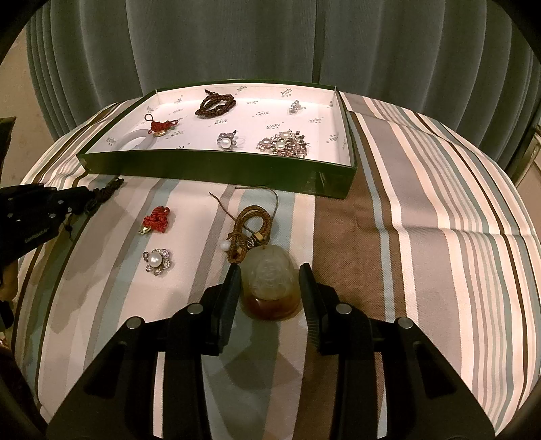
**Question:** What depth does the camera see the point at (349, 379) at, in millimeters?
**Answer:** 43 millimeters

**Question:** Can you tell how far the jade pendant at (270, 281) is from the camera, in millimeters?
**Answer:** 111 millimeters

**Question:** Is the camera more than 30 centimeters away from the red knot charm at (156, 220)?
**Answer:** no

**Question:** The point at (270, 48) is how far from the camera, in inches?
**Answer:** 18.8 inches

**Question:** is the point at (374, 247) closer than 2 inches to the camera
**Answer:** no

